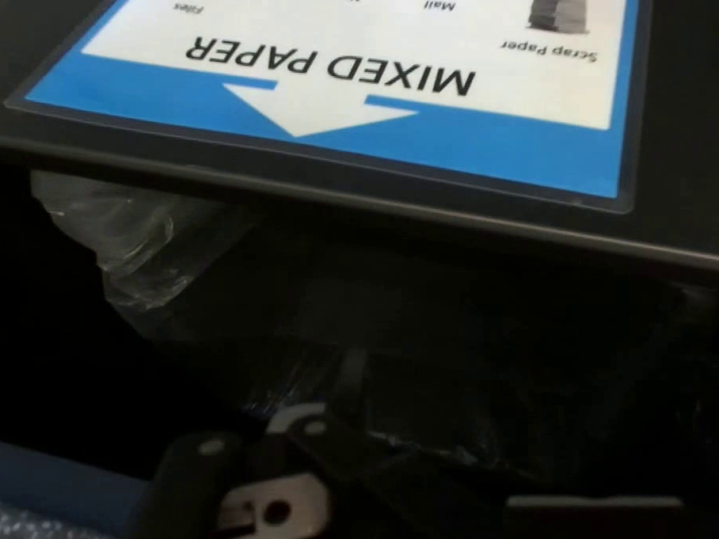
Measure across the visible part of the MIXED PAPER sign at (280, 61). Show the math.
True span ≈ 28.3 cm
Edges: (79, 38), (631, 101)
Span in pixels = √((631 - 79)² + (101 - 38)²) = 556 px
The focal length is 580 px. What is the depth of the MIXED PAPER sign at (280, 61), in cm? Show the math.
Depth = focal length × true span / span in pixels = 580 × 28.3 / 556 = 29.5 cm
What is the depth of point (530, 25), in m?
0.302
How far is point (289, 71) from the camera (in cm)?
28.8
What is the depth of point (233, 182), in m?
0.252
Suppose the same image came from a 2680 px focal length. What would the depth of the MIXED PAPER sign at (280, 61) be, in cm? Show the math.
Depth = focal length × true span / span in pixels = 2680 × 28.3 / 556 = 136.4 cm
